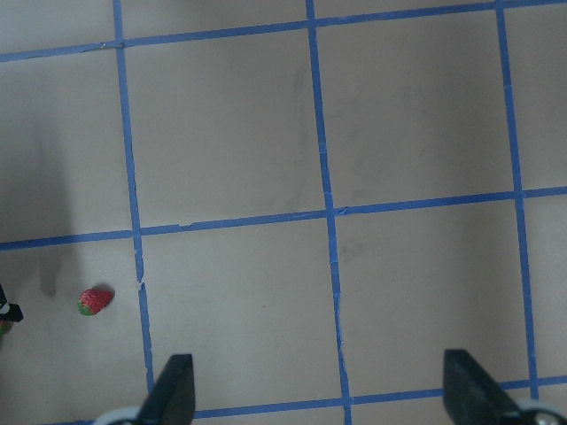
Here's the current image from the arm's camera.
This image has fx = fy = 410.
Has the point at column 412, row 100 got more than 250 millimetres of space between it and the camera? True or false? true
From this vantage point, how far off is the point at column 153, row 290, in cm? roughly 51.1 centimetres
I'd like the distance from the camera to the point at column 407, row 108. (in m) roughly 0.507 metres
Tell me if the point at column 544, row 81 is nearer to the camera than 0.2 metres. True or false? false
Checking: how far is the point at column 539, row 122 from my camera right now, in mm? roughly 505 millimetres
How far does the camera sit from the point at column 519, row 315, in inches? roughly 20.0 inches
